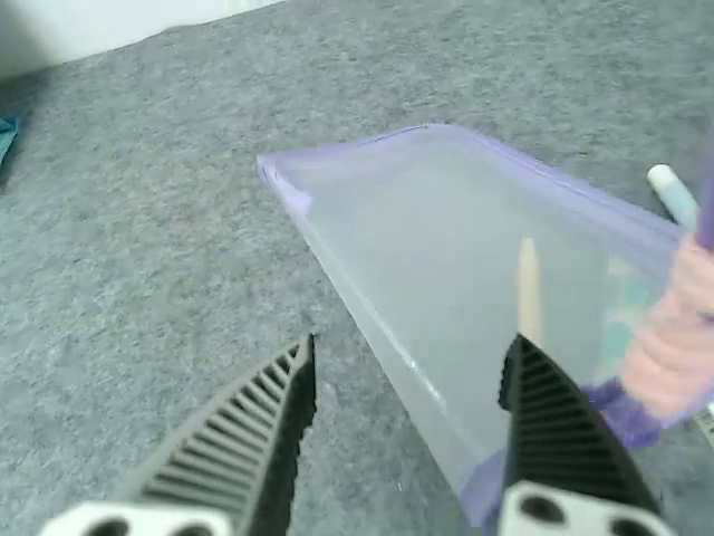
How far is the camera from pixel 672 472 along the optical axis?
20.2 cm

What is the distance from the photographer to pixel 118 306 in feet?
0.96

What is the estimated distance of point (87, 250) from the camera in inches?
12.54

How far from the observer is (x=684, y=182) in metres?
0.27

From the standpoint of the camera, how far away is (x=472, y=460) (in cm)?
21.7

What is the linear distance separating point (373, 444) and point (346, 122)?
0.21m

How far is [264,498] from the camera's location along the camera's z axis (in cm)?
8.2

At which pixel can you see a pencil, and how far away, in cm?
(527,285), 25.5 cm

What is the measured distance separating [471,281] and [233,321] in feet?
0.42

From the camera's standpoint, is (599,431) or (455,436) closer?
(599,431)

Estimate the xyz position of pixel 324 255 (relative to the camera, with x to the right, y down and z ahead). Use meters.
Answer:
(-0.018, -0.008, 0.286)

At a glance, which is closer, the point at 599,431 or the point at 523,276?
the point at 599,431

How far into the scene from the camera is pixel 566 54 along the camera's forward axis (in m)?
0.34

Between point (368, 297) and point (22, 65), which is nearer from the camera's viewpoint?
point (368, 297)

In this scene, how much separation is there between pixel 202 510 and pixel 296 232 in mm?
231

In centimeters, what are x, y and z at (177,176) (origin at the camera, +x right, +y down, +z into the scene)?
(-11.9, -6.1, 34.0)

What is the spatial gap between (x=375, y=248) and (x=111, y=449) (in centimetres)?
16.8

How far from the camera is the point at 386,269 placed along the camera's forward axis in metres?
0.27
